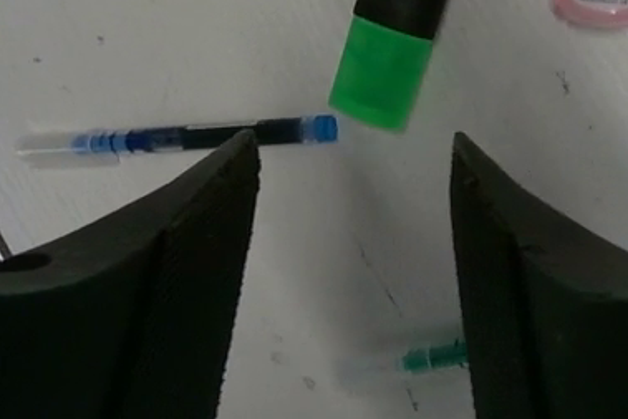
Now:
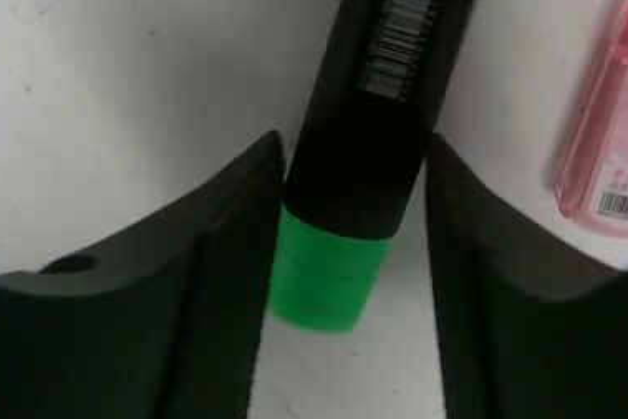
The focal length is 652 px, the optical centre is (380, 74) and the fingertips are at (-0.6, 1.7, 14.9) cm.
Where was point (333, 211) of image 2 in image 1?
[385, 5]
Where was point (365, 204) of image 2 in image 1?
[409, 1]
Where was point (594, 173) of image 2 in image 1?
out of view
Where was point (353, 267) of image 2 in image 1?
[402, 59]
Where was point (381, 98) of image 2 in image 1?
out of view
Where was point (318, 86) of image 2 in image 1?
out of view
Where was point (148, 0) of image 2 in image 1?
out of view
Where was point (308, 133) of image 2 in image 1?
out of view
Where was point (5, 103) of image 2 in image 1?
out of view
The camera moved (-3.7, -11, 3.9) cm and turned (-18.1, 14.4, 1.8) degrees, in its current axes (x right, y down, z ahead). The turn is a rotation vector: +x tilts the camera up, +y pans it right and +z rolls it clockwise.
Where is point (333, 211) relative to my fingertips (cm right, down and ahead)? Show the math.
Same point in image 1: (385, 5)
Lens distortion: small
Corrected for the turn = (385, 5) rotated by (18.1, -14.4, -1.8) degrees = (203, -223)
Disparity in y = -223 − 211 = -434 px
Pixels from centre = -223 − 74 = -297 px
Depth = (focal length × move down − pixels from centre × move ahead) / disparity = (652 × (-11) − (-297) × 3.9) / (-434) = (-7172 − (-1158.3)) / (-434) = -6013.7 / (-434) = 13.9 cm
Right of the camera = (x − centre x) × depth / focal length = (333 − 380) × 13.9 / 652 = -1.0 cm
Down from the camera = (y − centre y) × depth / focal length = (211 − 74) × 13.9 / 652 = 2.9 cm
Offset = (right, down, depth) − fingertips = (-1.0, 2.9, 13.9) − (-0.6, 1.7, 14.9) = (-0.4, 1.2, -1.0) cm
Between the fingers? yes
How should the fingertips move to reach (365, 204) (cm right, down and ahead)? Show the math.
Same point in image 1: (409, 1)
Lens distortion: small
Corrected for the turn = (409, 1) rotated by (18.1, -14.4, -1.8) degrees = (230, -227)
Disparity in y = -227 − 204 = -431 px
Pixels from centre = -227 − 74 = -301 px
Depth = (focal length × move down − pixels from centre × move ahead) / disparity = (652 × (-11) − (-301) × 3.9) / (-431) = (-7172 − (-1173.9)) / (-431) = -5998.1 / (-431) = 13.9 cm
Right of the camera = (x − centre x) × depth / focal length = (365 − 380) × 13.9 / 652 = -0.3 cm
Down from the camera = (y − centre y) × depth / focal length = (204 − 74) × 13.9 / 652 = 2.8 cm
Offset = (right, down, depth) − fingertips = (-0.3, 2.8, 13.9) − (-0.6, 1.7, 14.9) = (0.3, 1.1, -1.0) cm
Between the fingers? yes
